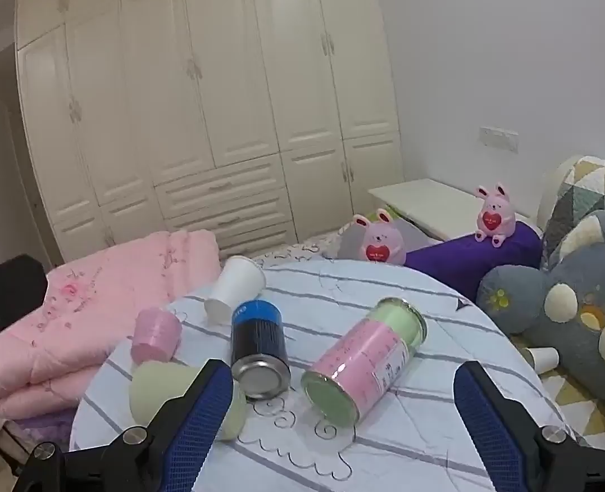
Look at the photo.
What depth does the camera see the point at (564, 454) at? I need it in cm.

~5.2 cm

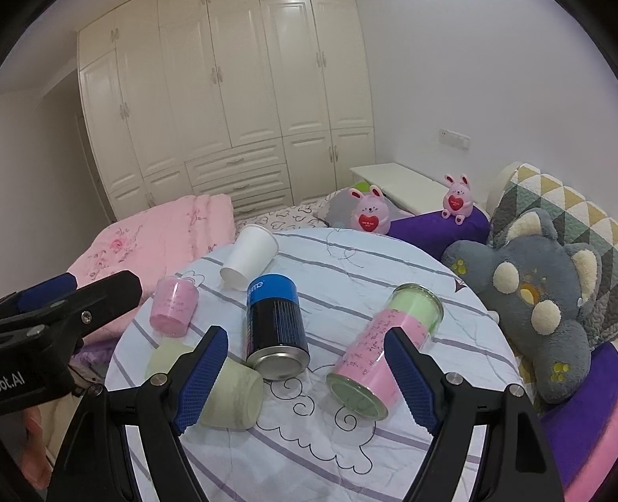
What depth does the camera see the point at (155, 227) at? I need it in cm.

~105.3 cm

